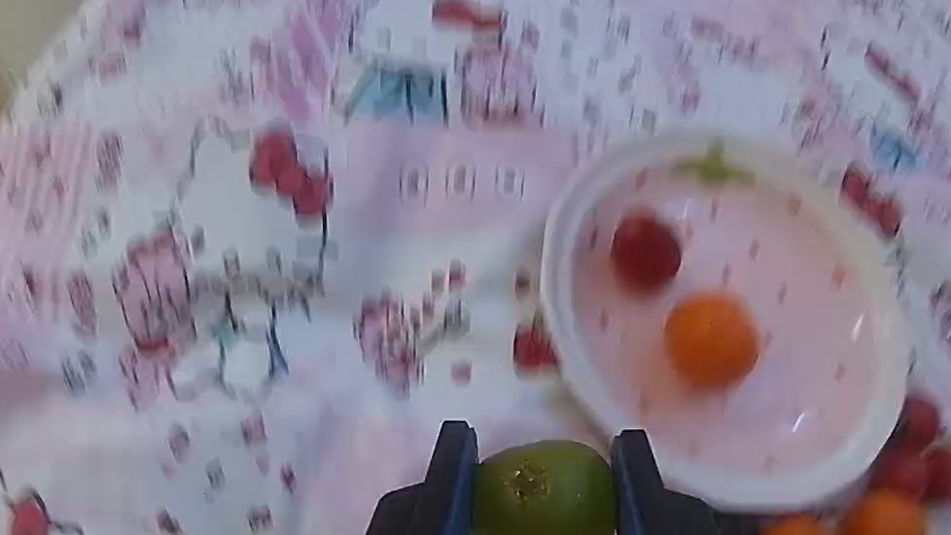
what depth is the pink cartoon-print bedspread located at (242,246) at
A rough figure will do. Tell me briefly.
That's 23 centimetres.
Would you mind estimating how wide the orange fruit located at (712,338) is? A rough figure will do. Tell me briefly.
4 centimetres or so.
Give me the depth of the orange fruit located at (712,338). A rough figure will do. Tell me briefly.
Around 24 centimetres.
